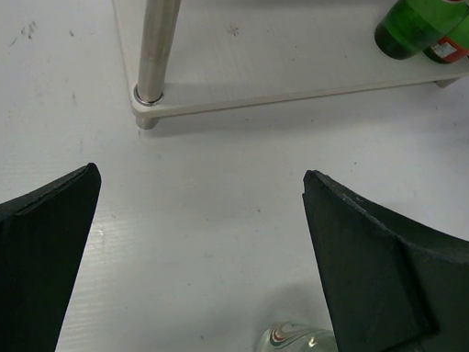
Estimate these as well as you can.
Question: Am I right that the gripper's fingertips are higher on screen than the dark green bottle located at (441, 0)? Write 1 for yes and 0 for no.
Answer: 0

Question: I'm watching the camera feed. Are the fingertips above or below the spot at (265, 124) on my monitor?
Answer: below

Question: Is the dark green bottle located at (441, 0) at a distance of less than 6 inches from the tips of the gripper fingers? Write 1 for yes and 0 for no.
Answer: 0

